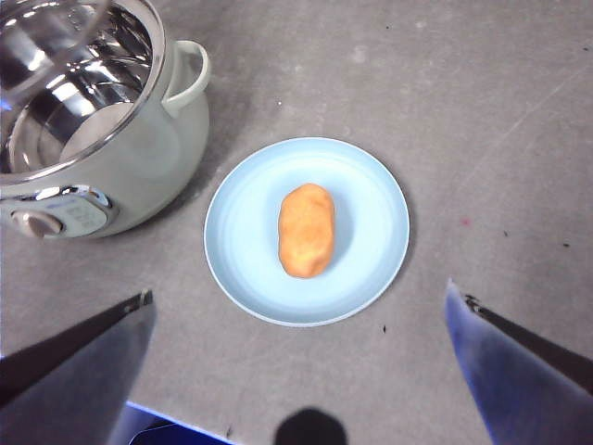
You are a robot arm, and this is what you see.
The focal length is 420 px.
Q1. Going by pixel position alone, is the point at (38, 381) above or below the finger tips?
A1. In the photo, the point at (38, 381) is below the finger tips.

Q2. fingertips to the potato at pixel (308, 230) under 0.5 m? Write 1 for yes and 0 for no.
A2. 1

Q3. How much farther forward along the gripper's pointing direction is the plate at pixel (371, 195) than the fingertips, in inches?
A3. 11.5 in more.

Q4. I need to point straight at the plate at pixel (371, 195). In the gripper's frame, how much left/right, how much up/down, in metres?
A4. Shift 0.069 m right and 0.057 m down.

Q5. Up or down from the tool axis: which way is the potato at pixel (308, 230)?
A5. It's down.

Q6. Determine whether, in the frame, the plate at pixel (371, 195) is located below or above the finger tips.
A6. In the frame, the plate at pixel (371, 195) is above the finger tips.

